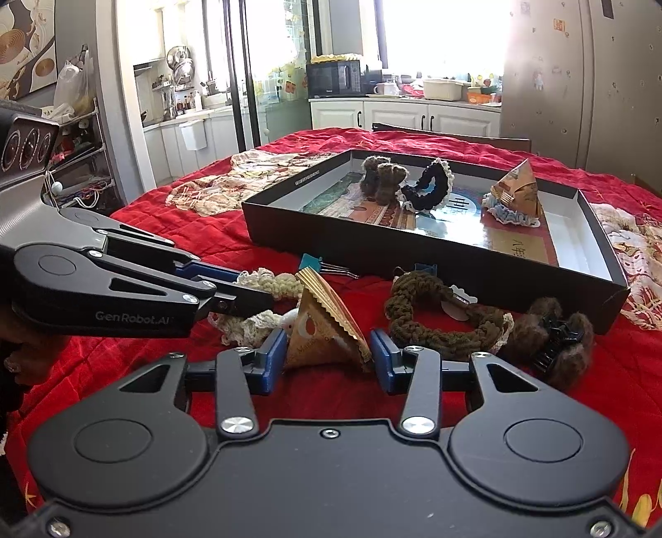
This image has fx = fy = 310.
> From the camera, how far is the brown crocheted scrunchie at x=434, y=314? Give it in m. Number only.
0.186
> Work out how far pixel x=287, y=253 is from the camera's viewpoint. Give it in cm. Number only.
27.0
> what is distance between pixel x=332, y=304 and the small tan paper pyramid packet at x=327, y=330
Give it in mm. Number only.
12
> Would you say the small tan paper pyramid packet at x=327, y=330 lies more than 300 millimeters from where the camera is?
no
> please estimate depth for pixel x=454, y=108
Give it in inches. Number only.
61.3
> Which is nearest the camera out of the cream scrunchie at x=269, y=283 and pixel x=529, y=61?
cream scrunchie at x=269, y=283
